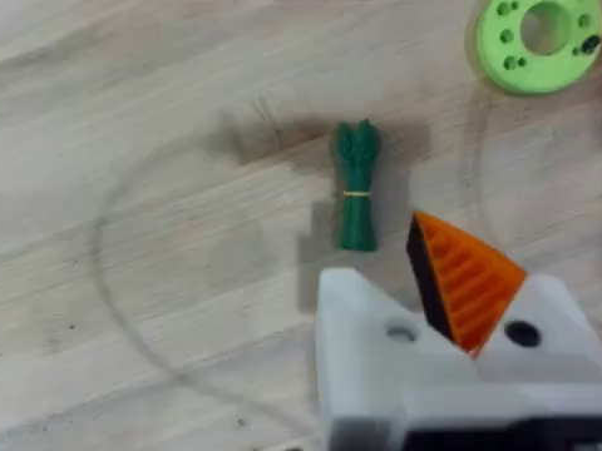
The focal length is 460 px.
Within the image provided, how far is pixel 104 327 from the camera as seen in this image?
370mm

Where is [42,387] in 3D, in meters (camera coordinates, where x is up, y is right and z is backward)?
(-0.132, -0.210, -0.369)

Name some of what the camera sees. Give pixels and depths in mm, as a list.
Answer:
- empty holder [507, 58]: 355 mm

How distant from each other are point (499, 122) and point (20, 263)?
406 millimetres

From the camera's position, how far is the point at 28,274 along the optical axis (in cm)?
37.1

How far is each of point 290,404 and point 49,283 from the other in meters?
0.219

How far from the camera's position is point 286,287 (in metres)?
0.371

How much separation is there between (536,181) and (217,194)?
0.259m

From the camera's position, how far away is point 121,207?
37.2 cm

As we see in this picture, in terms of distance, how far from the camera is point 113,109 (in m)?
0.373

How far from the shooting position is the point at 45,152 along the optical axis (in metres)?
0.373

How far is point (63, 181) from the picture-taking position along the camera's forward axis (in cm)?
37.3

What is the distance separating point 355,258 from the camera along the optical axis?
0.371 m

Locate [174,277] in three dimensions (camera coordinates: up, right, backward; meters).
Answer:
(-0.042, -0.102, -0.370)

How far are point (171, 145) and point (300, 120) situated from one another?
0.107m
